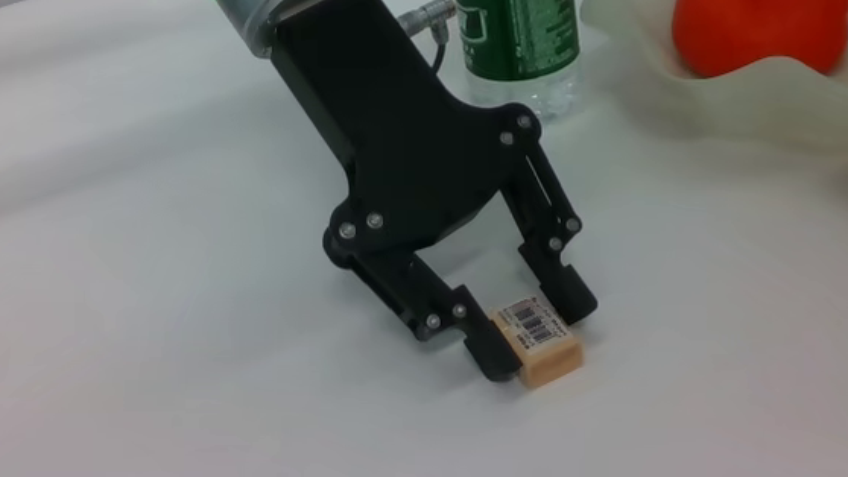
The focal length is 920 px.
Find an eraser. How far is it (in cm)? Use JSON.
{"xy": [540, 338], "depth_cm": 31.7}
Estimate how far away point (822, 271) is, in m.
0.34
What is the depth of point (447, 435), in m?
0.30
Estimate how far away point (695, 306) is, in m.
0.34
